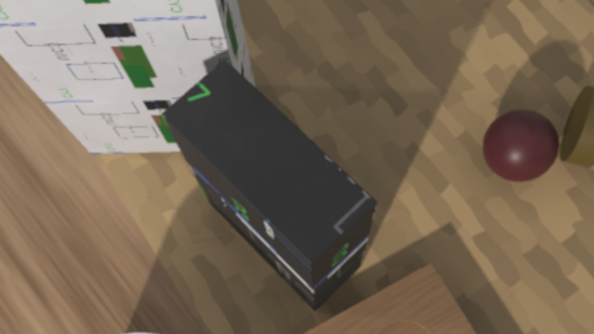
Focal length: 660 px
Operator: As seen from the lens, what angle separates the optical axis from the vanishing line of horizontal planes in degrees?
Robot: 69°
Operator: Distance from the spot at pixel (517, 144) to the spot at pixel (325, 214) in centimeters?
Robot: 16 centimeters
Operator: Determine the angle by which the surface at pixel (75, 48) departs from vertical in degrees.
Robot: 0°
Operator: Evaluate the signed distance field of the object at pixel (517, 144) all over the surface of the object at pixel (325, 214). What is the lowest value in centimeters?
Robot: 10 centimeters
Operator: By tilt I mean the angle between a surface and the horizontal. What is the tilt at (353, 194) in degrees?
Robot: 0°
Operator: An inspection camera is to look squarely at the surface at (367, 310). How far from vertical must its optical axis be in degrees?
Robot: 0°
